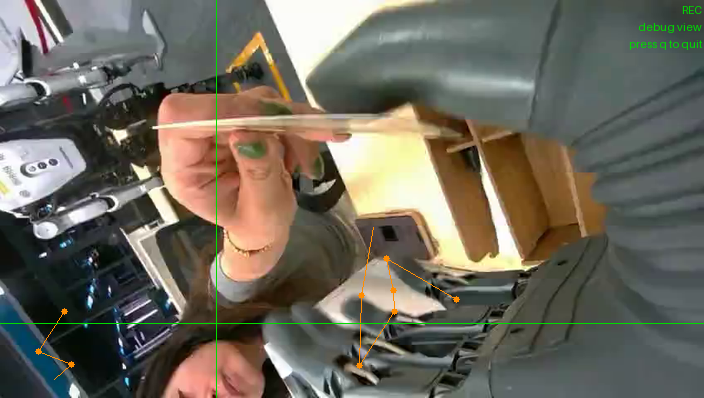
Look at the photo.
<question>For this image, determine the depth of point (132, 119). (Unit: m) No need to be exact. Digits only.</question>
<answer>1.5</answer>
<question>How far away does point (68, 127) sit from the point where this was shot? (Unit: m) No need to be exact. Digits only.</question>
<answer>1.3</answer>
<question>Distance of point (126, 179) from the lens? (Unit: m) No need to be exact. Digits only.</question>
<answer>1.5</answer>
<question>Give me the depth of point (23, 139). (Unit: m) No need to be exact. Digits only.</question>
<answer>1.2</answer>
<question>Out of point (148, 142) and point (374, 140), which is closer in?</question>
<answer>point (374, 140)</answer>
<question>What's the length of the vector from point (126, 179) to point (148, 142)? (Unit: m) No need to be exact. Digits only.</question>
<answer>0.2</answer>
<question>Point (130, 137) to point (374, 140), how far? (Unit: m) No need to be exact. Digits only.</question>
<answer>1.4</answer>
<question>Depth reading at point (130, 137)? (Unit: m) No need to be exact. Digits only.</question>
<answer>1.5</answer>
